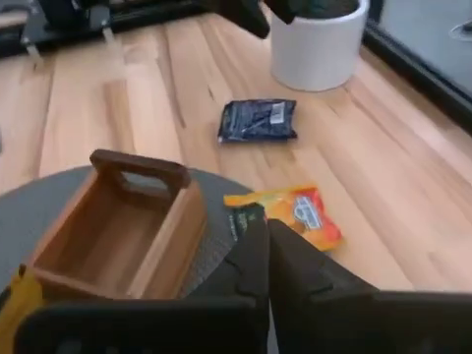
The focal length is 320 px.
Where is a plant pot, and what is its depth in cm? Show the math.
Pixel: (314, 43)
Edges: (271, 45), (359, 45)
Apparent size = 359 - 271 = 88 px
True size: about 8.9 cm
Depth = focal length * true size / apparent size = 320 * 8.9 / 88 = 32.4 cm
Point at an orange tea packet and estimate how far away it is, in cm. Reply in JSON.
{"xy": [292, 205], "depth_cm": 24.2}
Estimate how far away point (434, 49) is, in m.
1.875
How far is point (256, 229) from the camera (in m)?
0.095
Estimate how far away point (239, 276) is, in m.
0.066
